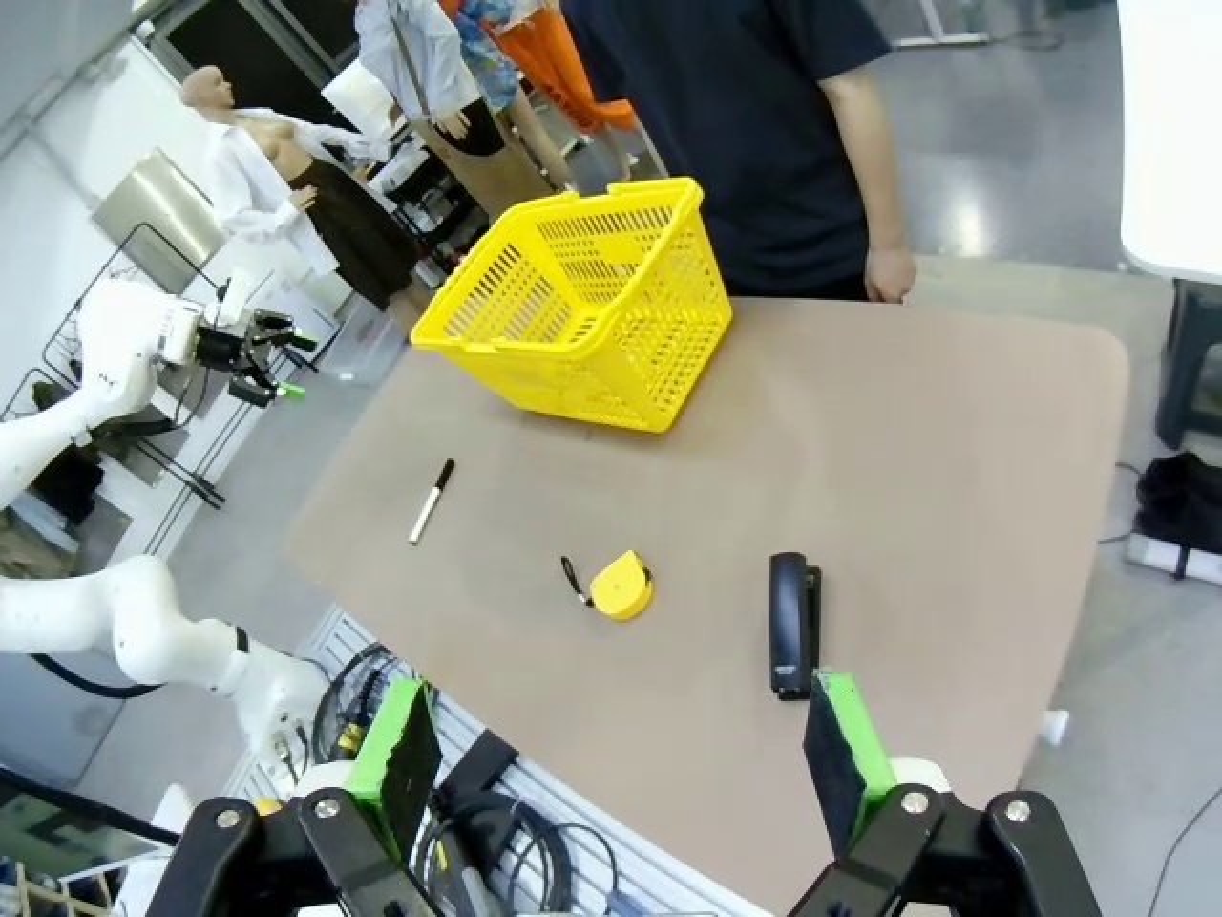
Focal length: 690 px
If your backpack had only a little room left, which would be easier to squeeze in: the black stapler located at (x=795, y=583) or the yellow basket located at (x=621, y=306)?
the black stapler
Which side edge, left or right, could the black stapler located at (x=795, y=583) reach with the shorter sideways trip?
right
